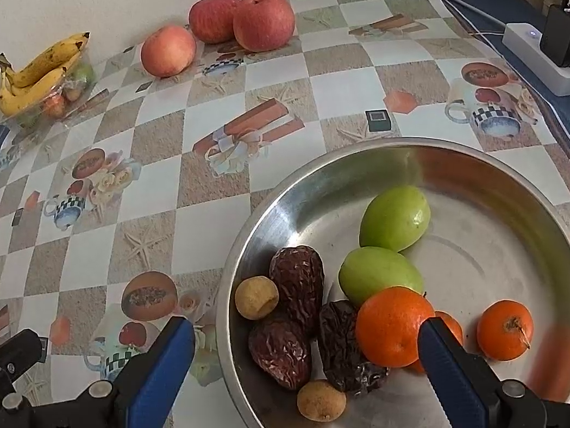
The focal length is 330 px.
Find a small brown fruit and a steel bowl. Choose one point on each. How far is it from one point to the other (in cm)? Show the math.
Small brown fruit: pixel (255, 294), depth ≈ 18.1 cm
Steel bowl: pixel (494, 242), depth ≈ 20.4 cm
Difference in the image plane ≈ 16.0 cm
Depth difference = 20.4 - 18.1 = 2.3 cm
Total distance = √(difference in the image plane² + depth difference²) = √(16.0² + 2.3²) = 16.2 cm
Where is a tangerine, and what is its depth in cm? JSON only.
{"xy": [391, 318], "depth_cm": 14.3}
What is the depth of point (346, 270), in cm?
18.8
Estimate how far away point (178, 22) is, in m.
0.44
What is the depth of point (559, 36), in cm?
22.4
